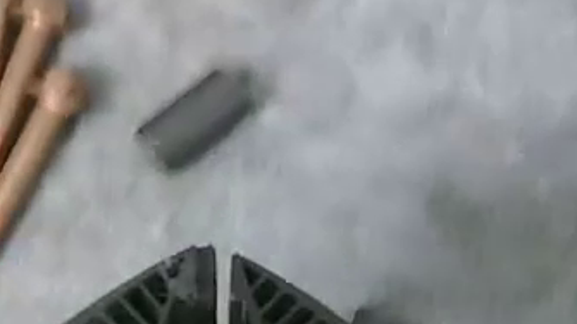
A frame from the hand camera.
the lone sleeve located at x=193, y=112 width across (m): 0.017
